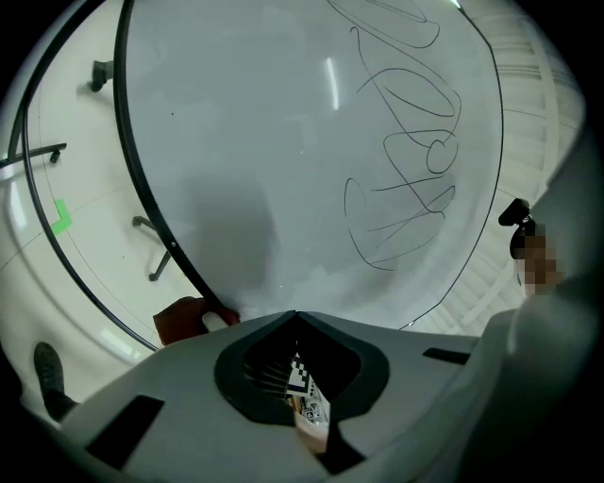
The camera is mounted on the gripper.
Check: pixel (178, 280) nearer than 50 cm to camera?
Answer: no
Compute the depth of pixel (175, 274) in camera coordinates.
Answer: 95 cm
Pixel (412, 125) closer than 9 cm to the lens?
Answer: no
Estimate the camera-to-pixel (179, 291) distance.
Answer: 95 cm
